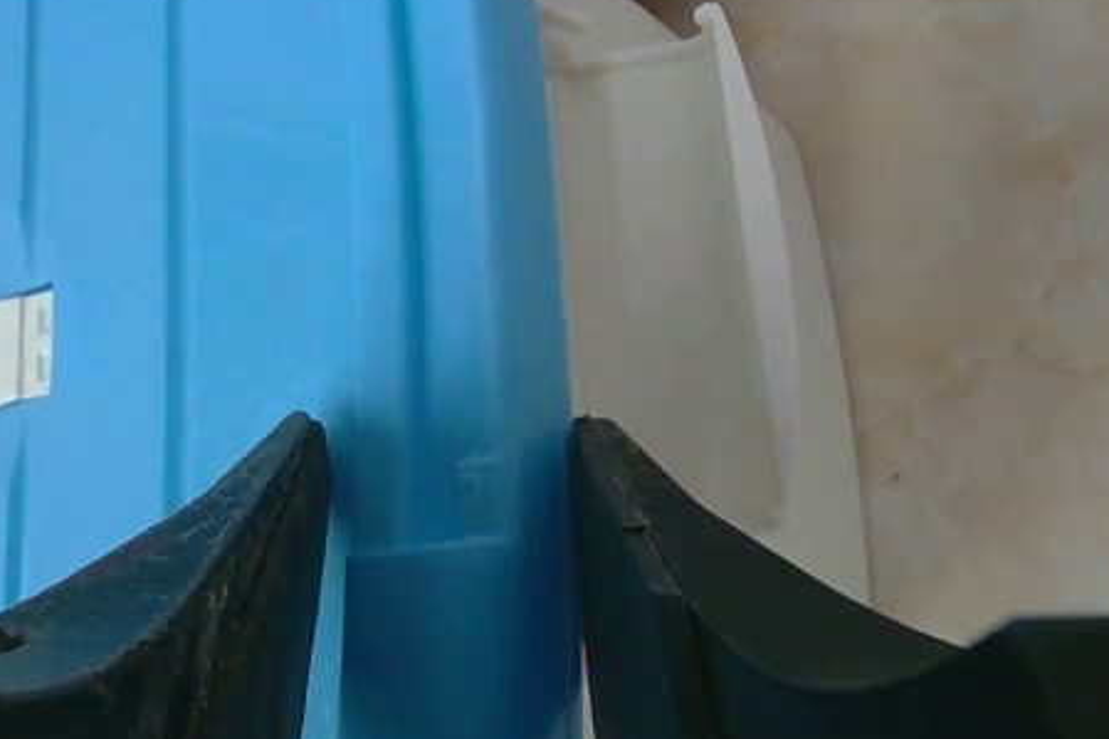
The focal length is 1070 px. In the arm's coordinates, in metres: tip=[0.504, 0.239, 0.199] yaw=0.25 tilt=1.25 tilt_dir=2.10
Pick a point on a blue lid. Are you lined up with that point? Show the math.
Blue lid: at (132, 80)
Going straight down, the gripper lands at: (456, 433)
Gap right in the image ≈ -0.060 m
Gap up in the image ≈ 0.066 m
Image right, in the arm's axes = (cos(yaw), sin(yaw)) = (cos(0.25), sin(0.25)) = (0.969, 0.247)
Image up, in the arm's axes = (-sin(yaw), cos(yaw)) = (-0.247, 0.969)
Move = gap right × image right + gap up × image up = -0.060 × (0.969, 0.247) + 0.066 × (-0.247, 0.969) = (-0.074, 0.049) m
Target = tip + move = (0.504, 0.239) + (-0.074, 0.049) = (0.430, 0.288) m
Length of the move = √((-0.074)² + 0.049²) = 0.089 m
Lined up (within 0.02 m)? 0.089 ≥ 0.02, so no
